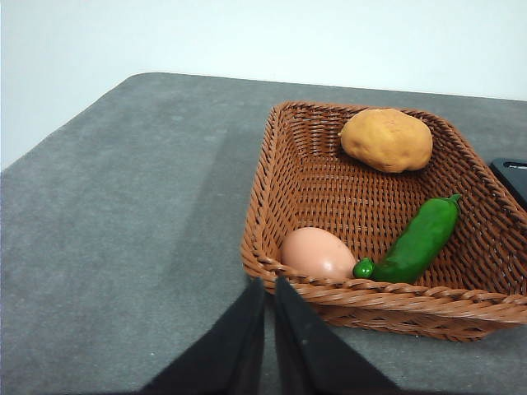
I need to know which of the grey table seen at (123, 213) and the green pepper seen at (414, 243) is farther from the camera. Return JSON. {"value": "grey table"}
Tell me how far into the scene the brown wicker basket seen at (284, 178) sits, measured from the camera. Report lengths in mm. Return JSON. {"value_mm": 335}
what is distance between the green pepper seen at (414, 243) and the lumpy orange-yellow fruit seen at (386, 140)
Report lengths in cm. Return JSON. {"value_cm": 13.7}
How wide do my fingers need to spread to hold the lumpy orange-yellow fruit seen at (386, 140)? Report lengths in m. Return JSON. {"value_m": 0.065}
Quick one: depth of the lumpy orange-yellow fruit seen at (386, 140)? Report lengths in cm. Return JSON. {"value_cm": 37.2}
